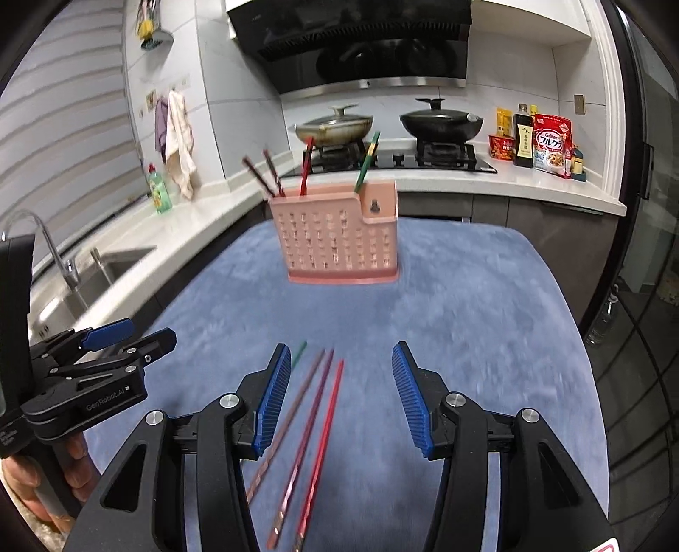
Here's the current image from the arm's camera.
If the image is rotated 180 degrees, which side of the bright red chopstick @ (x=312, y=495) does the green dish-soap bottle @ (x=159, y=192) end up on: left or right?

Right.

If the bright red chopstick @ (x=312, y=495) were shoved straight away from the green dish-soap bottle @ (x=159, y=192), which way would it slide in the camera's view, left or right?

Right.

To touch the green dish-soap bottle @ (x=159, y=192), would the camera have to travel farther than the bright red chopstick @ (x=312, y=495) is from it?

Yes.

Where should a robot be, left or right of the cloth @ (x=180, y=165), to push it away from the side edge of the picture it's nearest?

Left.

